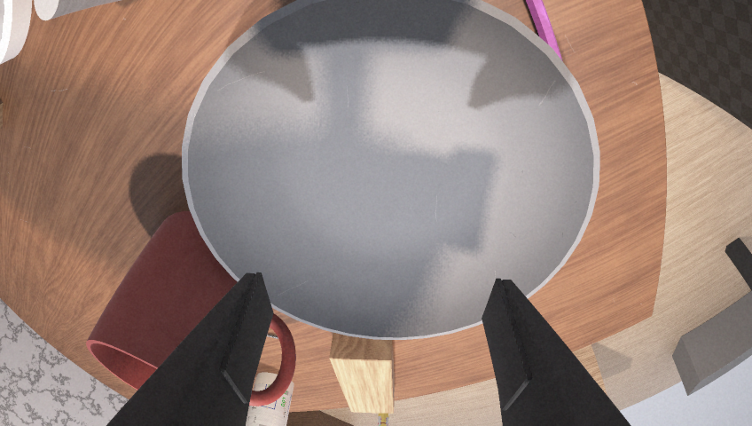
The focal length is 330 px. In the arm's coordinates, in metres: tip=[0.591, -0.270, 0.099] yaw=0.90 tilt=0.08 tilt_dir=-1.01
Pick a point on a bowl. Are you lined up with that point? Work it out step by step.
Bowl: at (390, 162)
Going straight down, the gripper lands at: (386, 155)
Gap right in the image ≈ 0.002 m
Gap up in the image ≈ -0.004 m
Image right, in the arm's axes = (cos(yaw), sin(yaw)) = (cos(0.90), sin(0.90)) = (0.622, 0.783)
Image up, in the arm's axes = (-sin(yaw), cos(yaw)) = (-0.783, 0.622)
Move = gap right * image right + gap up * image up = 0.002 * (0.622, 0.783) + (-0.004) * (-0.783, 0.622) = (0.004, -0.001) m
New position = tip + move = (0.591, -0.270) + (0.004, -0.001) = (0.595, -0.271) m
Length of the move = sqrt(0.004^2 + (-0.001)^2) = 0.004 m
Lined up (within 0.02 m)? 0.004 < 0.02, so yes
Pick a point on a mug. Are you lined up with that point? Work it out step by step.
Mug: at (171, 308)
Going straight down, the gripper lands at: (386, 155)
Gap right in the image ≈ -0.102 m
Gap up in the image ≈ -0.048 m
Image right, in the arm's axes = (cos(yaw), sin(yaw)) = (cos(0.90), sin(0.90)) = (0.622, 0.783)
Image up, in the arm's axes = (-sin(yaw), cos(yaw)) = (-0.783, 0.622)
Move = gap right * image right + gap up * image up = -0.102 * (0.622, 0.783) + (-0.048) * (-0.783, 0.622) = (-0.026, -0.110) m
New position = tip + move = (0.591, -0.270) + (-0.026, -0.110) = (0.565, -0.380) m
Length of the move = sqrt((-0.026)^2 + (-0.110)^2) = 0.113 m
Lined up (within 0.02 m)? 0.113 >= 0.02, so no
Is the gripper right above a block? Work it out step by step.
Block: at (364, 372)
Going straight down, the gripper lands at: (386, 155)
Gap right in the image ≈ -0.011 m
Gap up in the image ≈ -0.173 m
Image right, in the arm's axes = (cos(yaw), sin(yaw)) = (cos(0.90), sin(0.90)) = (0.622, 0.783)
Image up, in the arm's axes = (-sin(yaw), cos(yaw)) = (-0.783, 0.622)
Move = gap right * image right + gap up * image up = -0.011 * (0.622, 0.783) + (-0.173) * (-0.783, 0.622) = (0.129, -0.116) m
New position = tip + move = (0.591, -0.270) + (0.129, -0.116) = (0.720, -0.386) m
Length of the move = sqrt(0.129^2 + (-0.116)^2) = 0.173 m
Lined up (within 0.02 m)? 0.173 >= 0.02, so no
